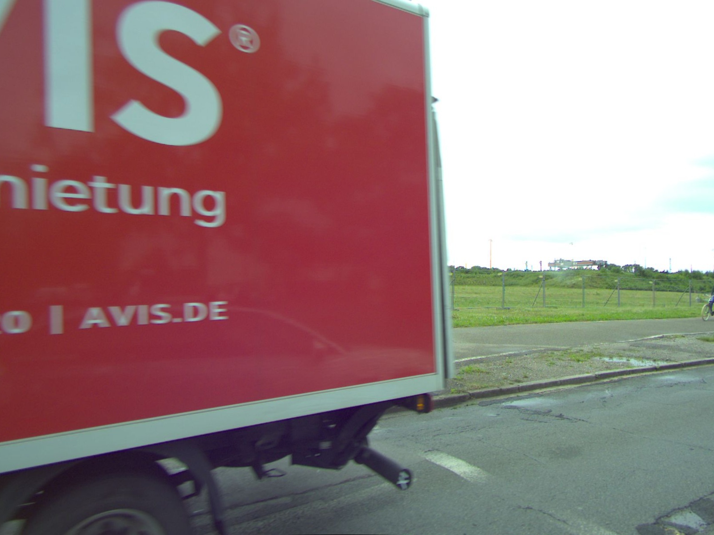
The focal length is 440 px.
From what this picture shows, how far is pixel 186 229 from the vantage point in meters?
1.87

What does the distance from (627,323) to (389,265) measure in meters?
16.4

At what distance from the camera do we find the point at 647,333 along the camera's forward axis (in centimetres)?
1365

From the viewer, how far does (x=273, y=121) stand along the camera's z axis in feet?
6.89

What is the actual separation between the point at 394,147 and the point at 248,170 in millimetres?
869

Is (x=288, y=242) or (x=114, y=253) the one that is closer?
(x=114, y=253)

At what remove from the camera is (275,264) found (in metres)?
2.07

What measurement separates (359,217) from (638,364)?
28.3ft

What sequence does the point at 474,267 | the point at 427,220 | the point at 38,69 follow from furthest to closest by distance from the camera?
1. the point at 474,267
2. the point at 427,220
3. the point at 38,69

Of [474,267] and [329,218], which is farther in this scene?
[474,267]

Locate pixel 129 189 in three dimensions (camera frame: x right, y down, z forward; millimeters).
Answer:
(-927, -306, 1765)

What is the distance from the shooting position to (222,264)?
1.93 m

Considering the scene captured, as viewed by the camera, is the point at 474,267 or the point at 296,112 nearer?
the point at 296,112

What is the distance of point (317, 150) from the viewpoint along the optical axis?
2203mm

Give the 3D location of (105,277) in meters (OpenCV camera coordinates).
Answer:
(-1.00, 0.04, 1.71)

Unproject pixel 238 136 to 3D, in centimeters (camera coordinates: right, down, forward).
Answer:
(-54, -58, 200)

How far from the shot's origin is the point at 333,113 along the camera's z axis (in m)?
2.27

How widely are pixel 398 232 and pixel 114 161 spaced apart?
1.41m

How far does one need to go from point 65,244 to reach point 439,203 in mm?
1889

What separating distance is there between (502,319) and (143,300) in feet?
6.90

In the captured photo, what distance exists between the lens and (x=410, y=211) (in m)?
2.50

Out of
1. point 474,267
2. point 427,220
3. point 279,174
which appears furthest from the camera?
point 474,267

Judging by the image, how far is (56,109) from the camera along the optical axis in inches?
64.8
